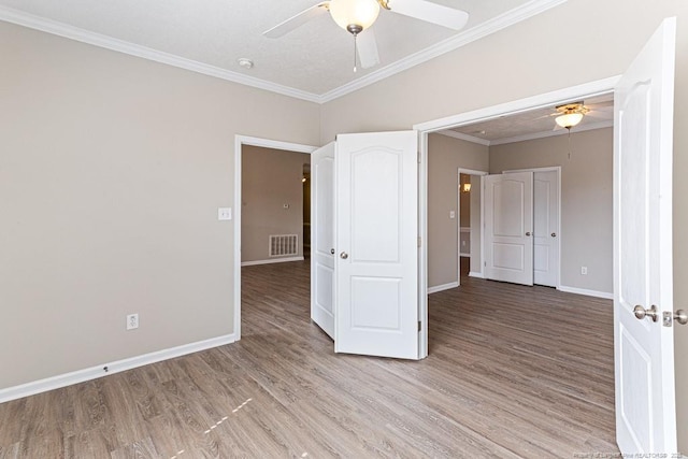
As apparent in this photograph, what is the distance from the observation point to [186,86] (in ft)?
10.6

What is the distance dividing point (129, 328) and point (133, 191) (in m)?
1.18

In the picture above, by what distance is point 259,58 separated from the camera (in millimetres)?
3150

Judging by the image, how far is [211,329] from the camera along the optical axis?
11.3ft

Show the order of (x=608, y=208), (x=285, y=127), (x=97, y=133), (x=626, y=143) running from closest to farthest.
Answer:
(x=626, y=143) < (x=97, y=133) < (x=285, y=127) < (x=608, y=208)

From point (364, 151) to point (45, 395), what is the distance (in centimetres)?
315

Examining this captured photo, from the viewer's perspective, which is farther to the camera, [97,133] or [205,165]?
[205,165]

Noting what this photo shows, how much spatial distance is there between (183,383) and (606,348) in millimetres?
3910

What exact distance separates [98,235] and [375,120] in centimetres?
271

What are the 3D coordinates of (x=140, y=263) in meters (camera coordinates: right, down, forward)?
(-1.79, 0.30, 3.01)

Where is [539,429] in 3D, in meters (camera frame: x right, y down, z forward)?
(1.20, 1.23, 2.12)

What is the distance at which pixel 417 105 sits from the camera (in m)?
3.14

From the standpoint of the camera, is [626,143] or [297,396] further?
[297,396]

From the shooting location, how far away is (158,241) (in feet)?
10.2

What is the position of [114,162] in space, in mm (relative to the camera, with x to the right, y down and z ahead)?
(-1914, -556, 2867)

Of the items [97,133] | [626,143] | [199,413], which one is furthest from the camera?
[97,133]

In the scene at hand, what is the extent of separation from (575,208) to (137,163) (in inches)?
243

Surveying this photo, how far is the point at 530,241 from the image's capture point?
620 cm

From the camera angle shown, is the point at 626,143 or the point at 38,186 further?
the point at 38,186

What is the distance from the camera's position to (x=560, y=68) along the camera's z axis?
87.7 inches

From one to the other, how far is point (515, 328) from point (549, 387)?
143 cm

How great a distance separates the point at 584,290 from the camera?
218 inches

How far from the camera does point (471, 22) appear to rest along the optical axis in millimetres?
2553
